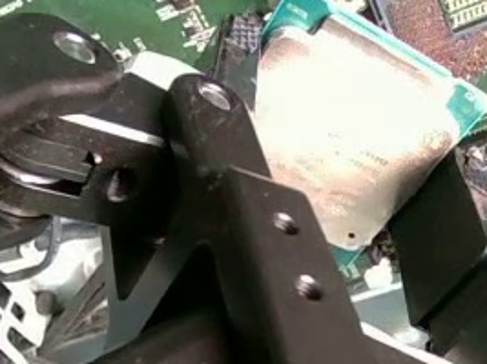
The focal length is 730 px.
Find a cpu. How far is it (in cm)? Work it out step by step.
Location: (345, 130)
Edge pixels: (258, 71), (425, 179)
Span in pixels = sqrt((425 - 258)^2 + (179 - 71)^2) = 199 px
Real span ≈ 4.2 cm
Distance = focal length * real span / span in pixels = 730 * 4.2 / 199 = 15.4 cm
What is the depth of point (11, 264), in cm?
29.1
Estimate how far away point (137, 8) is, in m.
0.21
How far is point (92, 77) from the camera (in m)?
0.10
